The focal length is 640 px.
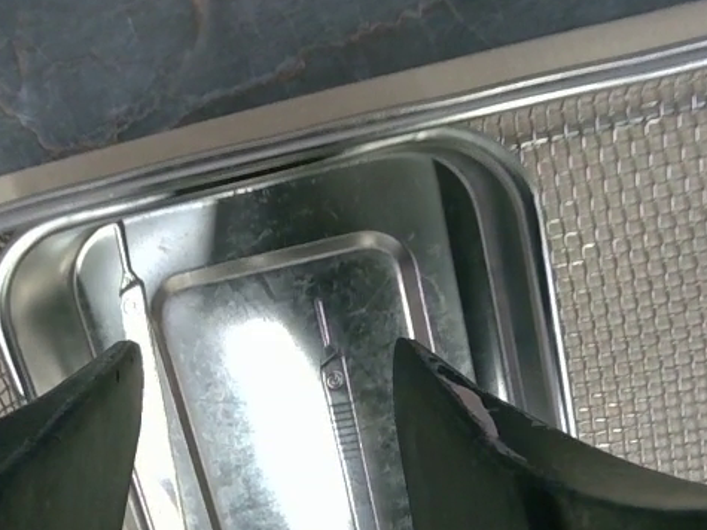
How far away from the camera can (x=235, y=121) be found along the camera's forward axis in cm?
22.1

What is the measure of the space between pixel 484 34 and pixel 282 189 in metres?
0.08

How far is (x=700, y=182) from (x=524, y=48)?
0.07 meters

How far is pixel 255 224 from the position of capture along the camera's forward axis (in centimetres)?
22.3

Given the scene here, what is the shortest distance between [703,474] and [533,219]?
5.42 inches

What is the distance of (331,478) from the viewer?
9.52 inches

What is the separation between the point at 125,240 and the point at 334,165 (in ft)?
0.26

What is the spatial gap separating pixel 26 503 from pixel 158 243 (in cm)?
15.7

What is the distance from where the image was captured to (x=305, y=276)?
8.95 inches

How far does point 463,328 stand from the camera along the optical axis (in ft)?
0.76

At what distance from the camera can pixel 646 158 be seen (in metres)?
0.23

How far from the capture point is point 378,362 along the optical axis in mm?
234

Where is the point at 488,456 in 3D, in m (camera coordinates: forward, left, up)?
(0.085, -0.017, -0.025)

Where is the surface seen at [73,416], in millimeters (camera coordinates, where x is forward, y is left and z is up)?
(92, 42, -23)

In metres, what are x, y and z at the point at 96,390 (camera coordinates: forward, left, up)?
(0.104, 0.043, -0.021)

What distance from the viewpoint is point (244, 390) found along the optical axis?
0.23 m

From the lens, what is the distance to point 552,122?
22.2cm

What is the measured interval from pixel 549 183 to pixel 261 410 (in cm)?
12.9
